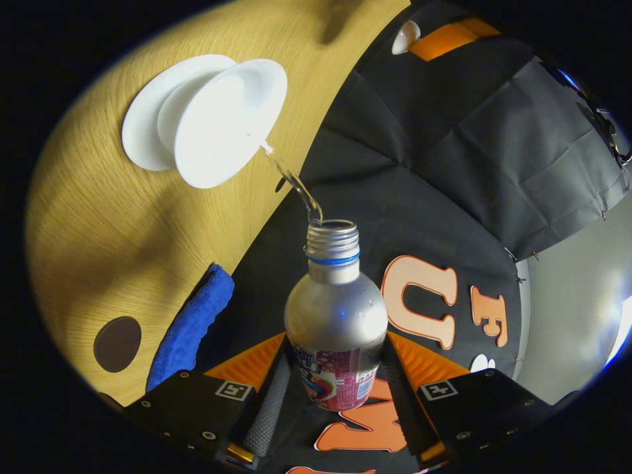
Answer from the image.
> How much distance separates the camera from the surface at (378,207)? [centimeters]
Approximately 70.6 centimeters.
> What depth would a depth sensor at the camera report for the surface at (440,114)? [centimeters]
Approximately 52.5 centimeters.
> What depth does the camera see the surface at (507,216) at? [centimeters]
Approximately 74.3 centimeters.
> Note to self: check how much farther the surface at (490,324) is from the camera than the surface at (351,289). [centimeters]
Approximately 48.0 centimeters.
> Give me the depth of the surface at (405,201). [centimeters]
Approximately 74.2 centimeters.
